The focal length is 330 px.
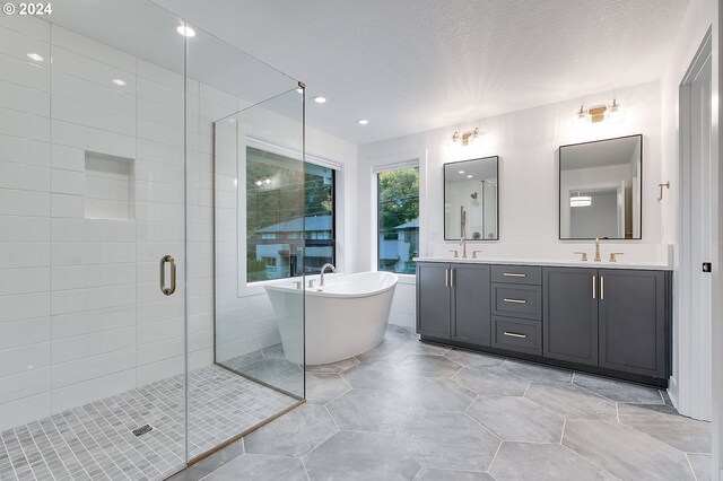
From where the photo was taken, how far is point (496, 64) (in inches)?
101

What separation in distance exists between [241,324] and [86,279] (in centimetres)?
112

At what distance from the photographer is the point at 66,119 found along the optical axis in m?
1.96

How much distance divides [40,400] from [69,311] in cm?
50

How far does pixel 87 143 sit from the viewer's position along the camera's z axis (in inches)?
80.3

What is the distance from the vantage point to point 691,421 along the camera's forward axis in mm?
1978

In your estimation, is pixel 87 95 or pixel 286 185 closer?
pixel 87 95

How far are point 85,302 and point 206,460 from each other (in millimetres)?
1217

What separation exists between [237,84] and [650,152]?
11.8 feet

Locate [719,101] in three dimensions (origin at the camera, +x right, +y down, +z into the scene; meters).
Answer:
(1.57, -0.61, 1.43)

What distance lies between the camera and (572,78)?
2762 millimetres

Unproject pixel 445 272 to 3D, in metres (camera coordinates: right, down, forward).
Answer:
(0.89, 0.34, 3.43)

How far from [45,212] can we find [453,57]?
2879 millimetres

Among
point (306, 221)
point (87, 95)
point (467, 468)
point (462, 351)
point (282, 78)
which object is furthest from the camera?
point (306, 221)

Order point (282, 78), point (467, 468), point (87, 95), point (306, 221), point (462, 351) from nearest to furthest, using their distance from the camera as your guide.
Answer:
point (467, 468)
point (87, 95)
point (282, 78)
point (462, 351)
point (306, 221)

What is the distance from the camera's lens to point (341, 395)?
2.37 metres

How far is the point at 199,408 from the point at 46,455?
71cm

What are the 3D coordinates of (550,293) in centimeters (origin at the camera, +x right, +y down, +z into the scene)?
(165, 46, 284)

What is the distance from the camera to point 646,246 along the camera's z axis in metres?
2.84

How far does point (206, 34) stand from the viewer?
211 centimetres

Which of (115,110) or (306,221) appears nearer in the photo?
(115,110)

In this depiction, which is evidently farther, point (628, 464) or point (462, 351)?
point (462, 351)

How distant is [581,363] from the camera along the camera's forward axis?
270 centimetres
